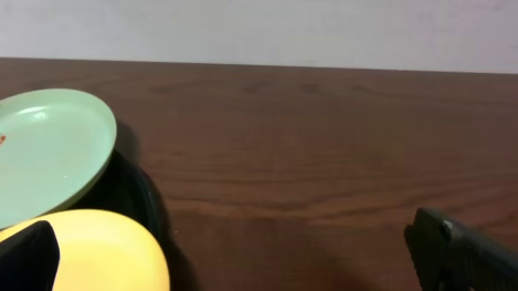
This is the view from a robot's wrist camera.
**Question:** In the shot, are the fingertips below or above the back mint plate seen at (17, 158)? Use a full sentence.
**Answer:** The fingertips appear below the back mint plate seen at (17, 158) in the shot.

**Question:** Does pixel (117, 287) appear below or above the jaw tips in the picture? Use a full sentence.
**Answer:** In the picture, pixel (117, 287) is below the jaw tips.

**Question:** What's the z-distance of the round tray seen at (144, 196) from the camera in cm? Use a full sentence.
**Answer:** Looking through the camera, the round tray seen at (144, 196) is about 31.4 cm away.

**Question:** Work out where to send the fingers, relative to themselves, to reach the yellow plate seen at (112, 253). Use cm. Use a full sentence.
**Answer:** For the tool tip to get to the yellow plate seen at (112, 253), move it 7.9 cm left, 12.5 cm down and 11.6 cm forward.

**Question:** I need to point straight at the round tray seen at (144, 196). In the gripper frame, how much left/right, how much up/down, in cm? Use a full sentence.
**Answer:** To center the round tray seen at (144, 196) on the tool axis, the gripper moves 7.0 cm left and 12.6 cm down.

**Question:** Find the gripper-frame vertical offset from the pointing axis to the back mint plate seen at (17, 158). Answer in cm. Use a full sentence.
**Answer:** The up/down move of the end effector in its own frame that lines it up with the back mint plate seen at (17, 158) is 11.9 cm down.

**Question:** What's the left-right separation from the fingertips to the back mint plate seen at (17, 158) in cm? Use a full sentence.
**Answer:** The side offset from the fingertips to the back mint plate seen at (17, 158) works out to 20.8 cm left.

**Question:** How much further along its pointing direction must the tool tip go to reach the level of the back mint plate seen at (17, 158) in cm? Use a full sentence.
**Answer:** In the gripper's forward direction, the gap from the tips to the back mint plate seen at (17, 158) measures 23.2 cm.

